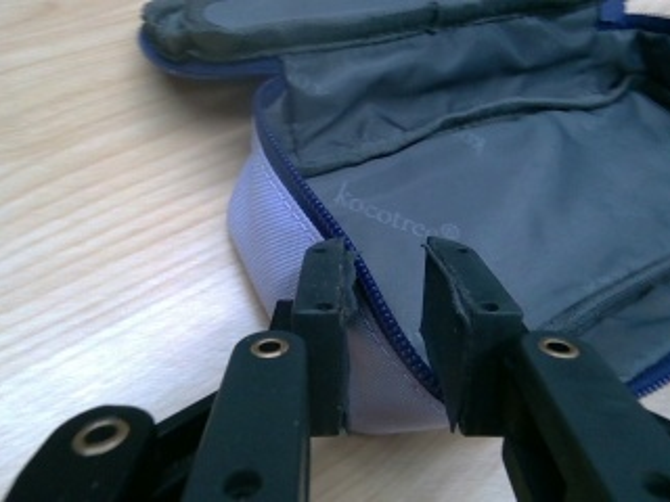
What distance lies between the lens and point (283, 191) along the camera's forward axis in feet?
0.401

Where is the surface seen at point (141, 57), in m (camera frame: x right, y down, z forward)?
(-0.085, -0.085, 0.200)

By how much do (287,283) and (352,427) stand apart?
0.143 feet

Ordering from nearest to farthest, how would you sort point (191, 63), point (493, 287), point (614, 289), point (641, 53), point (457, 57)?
point (493, 287) < point (614, 289) < point (191, 63) < point (457, 57) < point (641, 53)

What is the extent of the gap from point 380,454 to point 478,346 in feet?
0.205

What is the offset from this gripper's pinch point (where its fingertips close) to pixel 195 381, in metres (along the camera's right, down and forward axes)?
(-0.050, 0.029, 0.012)

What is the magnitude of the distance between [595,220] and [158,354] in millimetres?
163

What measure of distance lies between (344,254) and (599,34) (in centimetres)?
20.2

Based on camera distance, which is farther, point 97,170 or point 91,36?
point 91,36

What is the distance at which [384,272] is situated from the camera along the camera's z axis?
0.484 ft

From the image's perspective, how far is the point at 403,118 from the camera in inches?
7.52

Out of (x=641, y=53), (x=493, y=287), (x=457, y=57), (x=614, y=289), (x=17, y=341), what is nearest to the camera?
(x=493, y=287)

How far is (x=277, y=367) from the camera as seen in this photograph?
66 mm

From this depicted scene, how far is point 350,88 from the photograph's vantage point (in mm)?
179

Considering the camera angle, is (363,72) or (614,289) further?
(363,72)

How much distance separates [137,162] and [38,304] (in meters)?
0.061

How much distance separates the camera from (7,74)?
0.600 feet

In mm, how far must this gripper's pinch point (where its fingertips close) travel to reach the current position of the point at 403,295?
31

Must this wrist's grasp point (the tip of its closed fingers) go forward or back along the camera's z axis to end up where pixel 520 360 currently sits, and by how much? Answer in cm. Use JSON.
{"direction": "back", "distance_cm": 4.5}

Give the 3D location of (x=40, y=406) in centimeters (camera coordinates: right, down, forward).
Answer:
(-7.6, 4.0, 11.7)

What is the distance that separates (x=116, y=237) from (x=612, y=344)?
6.14 inches

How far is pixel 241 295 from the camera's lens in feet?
0.467

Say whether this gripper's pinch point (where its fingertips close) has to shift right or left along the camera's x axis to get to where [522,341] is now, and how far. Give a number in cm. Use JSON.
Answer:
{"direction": "right", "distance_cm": 1.8}

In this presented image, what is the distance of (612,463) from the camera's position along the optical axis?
0.157 ft

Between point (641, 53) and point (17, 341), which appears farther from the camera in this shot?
point (641, 53)

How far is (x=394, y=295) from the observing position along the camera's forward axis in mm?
141

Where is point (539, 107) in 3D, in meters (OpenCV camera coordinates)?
(0.095, -0.066, 0.208)
